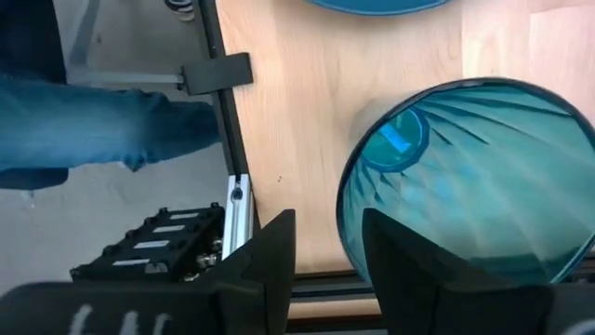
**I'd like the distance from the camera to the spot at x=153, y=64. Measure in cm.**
roughly 97.0 centimetres

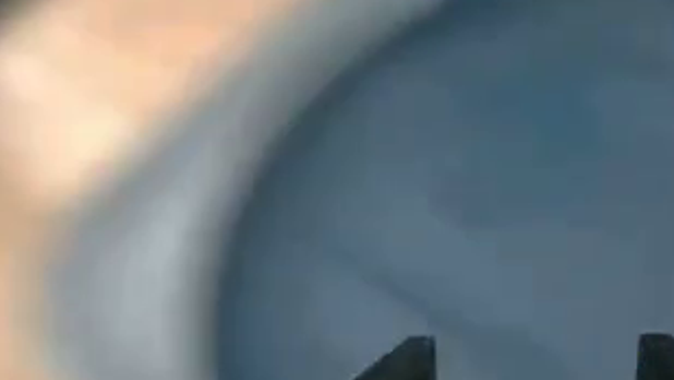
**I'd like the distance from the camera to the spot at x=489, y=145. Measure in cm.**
roughly 26.4 centimetres

